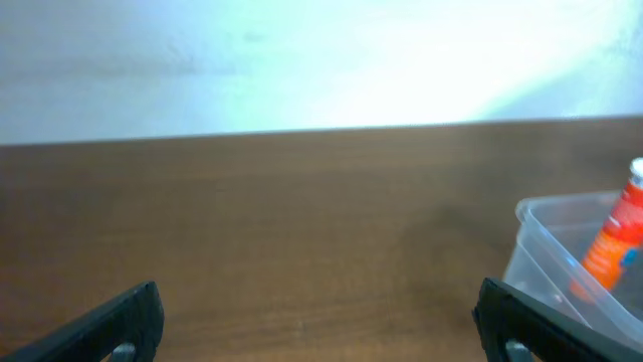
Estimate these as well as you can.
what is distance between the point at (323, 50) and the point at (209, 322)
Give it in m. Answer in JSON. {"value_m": 0.45}
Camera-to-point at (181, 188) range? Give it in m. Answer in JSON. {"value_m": 0.48}
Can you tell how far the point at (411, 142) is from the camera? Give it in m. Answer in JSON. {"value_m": 0.59}
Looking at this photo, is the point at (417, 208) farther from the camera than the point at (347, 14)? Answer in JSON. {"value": false}
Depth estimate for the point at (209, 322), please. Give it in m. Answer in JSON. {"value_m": 0.30}
